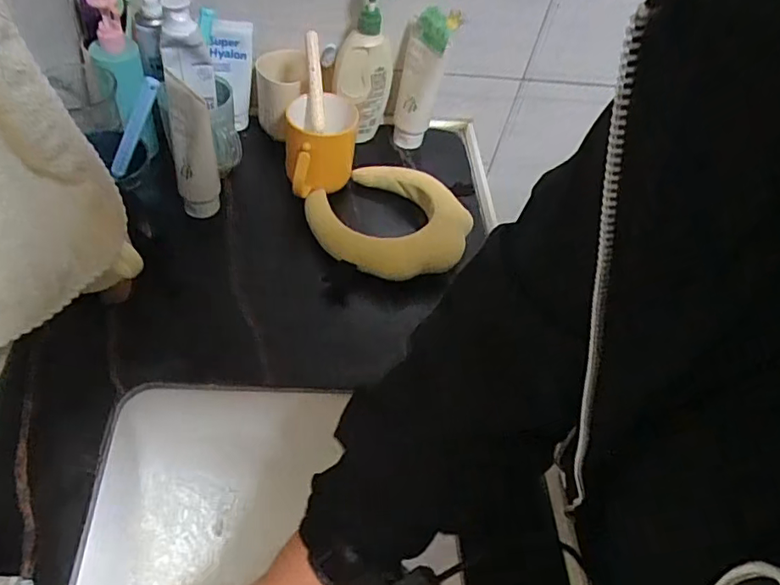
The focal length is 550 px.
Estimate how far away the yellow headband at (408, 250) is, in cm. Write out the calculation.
Edge pixels: (306, 220), (473, 220)
Actual span ~ 19.5 cm
Span in the image = 473 - 306 = 167 px
Distance = focal length * actual span / span in the image = 550 * 19.5 / 167 = 64.2 cm
